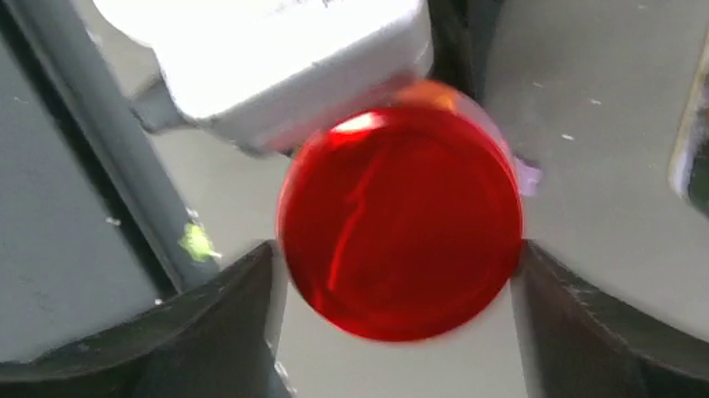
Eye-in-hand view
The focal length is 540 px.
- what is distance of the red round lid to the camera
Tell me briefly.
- It's roughly 13.3 centimeters from the lens.
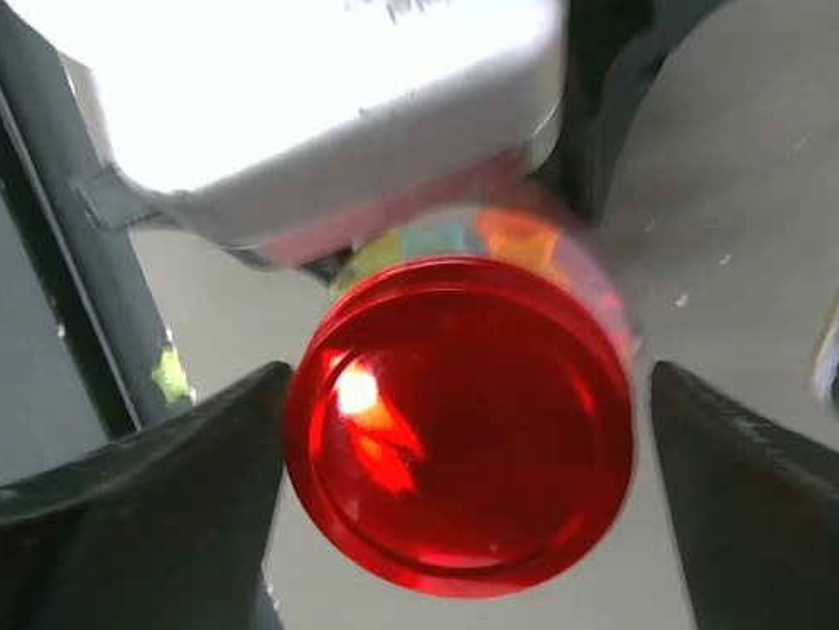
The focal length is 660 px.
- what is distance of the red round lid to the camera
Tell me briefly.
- It's roughly 12.0 centimeters from the lens.
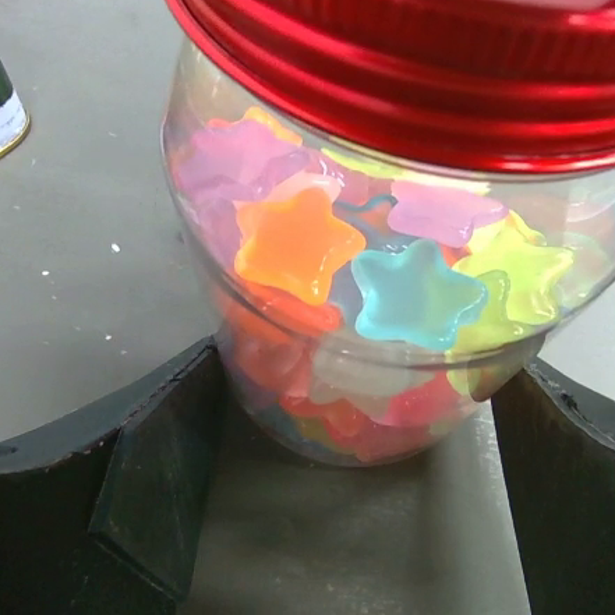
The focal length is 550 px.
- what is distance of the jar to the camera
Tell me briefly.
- It's roughly 7.9 centimeters from the lens.
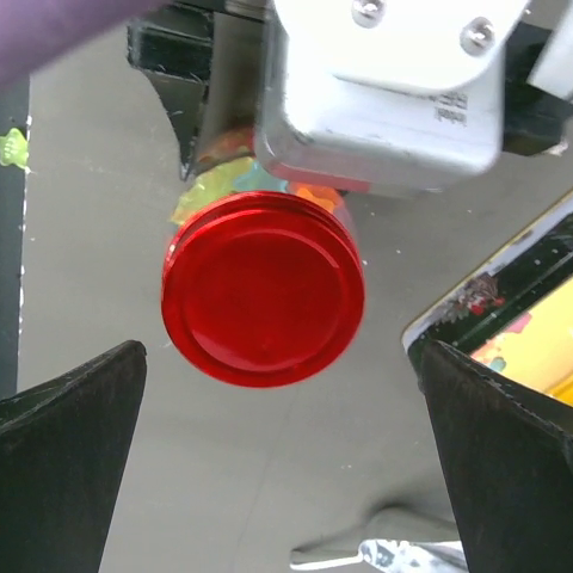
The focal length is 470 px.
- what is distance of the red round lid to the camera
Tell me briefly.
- It's roughly 14.3 centimeters from the lens.
